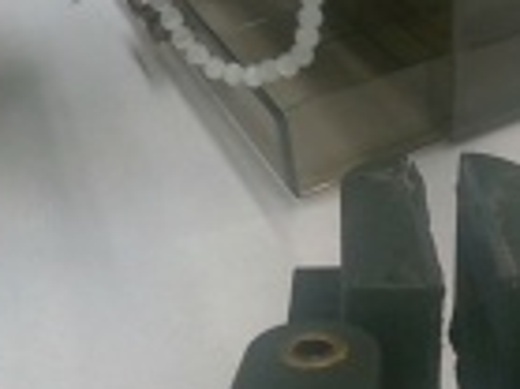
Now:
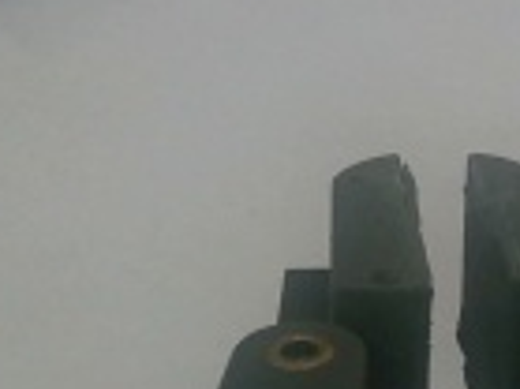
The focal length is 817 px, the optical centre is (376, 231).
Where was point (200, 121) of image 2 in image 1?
out of view
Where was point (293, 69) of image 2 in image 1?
out of view
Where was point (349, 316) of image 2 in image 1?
on the gripper
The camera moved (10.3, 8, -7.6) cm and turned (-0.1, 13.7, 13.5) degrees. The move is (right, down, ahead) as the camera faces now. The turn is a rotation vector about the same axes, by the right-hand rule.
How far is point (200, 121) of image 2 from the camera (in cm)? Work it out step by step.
Same point in image 1: out of view, so can't triangulate
Estimated depth ≈ 25.6 cm
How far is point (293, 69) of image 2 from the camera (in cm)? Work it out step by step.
Same point in image 1: out of view, so can't triangulate
Estimated depth ≈ 27.4 cm
